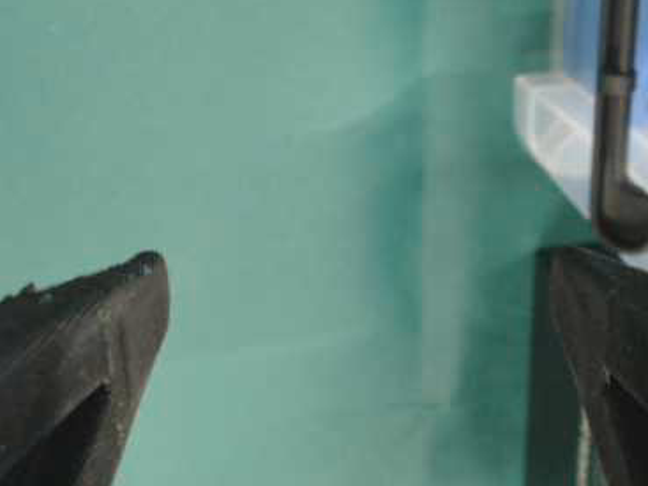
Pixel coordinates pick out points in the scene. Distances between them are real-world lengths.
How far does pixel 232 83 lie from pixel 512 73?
0.096m

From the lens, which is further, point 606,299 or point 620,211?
point 620,211

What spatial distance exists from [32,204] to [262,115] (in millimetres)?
80

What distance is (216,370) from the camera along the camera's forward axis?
41.0 cm

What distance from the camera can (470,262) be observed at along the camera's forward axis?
0.412m

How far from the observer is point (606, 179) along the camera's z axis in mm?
293

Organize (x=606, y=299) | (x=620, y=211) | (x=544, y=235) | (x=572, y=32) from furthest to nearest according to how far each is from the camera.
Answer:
(x=544, y=235)
(x=572, y=32)
(x=620, y=211)
(x=606, y=299)

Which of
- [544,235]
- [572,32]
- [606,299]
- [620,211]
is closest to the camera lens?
[606,299]

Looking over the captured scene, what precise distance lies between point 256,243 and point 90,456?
24.6cm

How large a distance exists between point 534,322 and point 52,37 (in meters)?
0.205

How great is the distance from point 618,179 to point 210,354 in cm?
17.5

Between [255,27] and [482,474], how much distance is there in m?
0.210

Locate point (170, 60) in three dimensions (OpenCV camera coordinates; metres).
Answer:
(-0.049, -0.058, 0.357)

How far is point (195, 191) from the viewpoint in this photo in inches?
14.87

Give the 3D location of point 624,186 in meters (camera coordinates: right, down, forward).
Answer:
(0.078, -0.015, 0.289)

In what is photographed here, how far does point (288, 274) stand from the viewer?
1.307 feet

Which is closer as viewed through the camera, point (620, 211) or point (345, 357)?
point (620, 211)

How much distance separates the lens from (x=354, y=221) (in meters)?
0.395

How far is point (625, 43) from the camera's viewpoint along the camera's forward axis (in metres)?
0.277

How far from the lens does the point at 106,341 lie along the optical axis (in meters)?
0.154

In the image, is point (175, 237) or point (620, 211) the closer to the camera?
point (620, 211)

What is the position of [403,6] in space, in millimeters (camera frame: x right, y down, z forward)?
(26, -77, 365)

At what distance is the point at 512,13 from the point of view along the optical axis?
373mm
